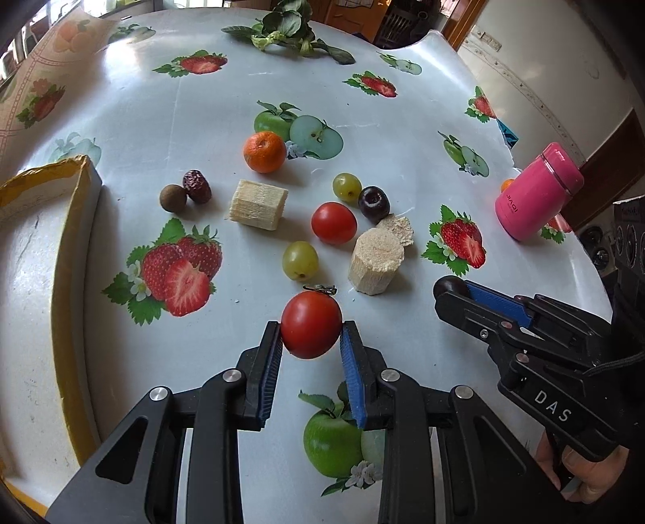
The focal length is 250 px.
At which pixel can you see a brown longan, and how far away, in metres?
(173, 196), 0.154 metres

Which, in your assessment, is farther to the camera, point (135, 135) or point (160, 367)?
point (135, 135)

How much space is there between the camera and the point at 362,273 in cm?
15.9

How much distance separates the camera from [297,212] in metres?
0.192

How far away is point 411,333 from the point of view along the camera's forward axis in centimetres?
16.5

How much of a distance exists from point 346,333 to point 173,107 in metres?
0.261

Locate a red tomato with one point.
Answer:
(311, 324)

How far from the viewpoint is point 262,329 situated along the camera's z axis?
0.492ft

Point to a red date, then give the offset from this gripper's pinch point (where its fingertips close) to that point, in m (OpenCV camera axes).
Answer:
(196, 186), offset (-0.082, -0.091, 0.030)

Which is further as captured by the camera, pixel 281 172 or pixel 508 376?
pixel 281 172

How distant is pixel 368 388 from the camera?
0.240ft

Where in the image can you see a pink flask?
(536,191)

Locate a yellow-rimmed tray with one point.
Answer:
(68, 250)

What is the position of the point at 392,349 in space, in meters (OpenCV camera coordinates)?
(0.057, 0.059, 0.158)

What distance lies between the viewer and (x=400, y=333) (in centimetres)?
16.4

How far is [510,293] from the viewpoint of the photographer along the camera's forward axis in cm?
19.9

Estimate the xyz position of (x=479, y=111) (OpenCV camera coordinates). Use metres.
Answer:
(0.324, -0.292, 0.324)

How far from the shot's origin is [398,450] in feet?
0.153

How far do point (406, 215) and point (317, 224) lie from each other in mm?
95

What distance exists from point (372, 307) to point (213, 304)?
0.108 m

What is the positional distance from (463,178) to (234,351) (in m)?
0.318
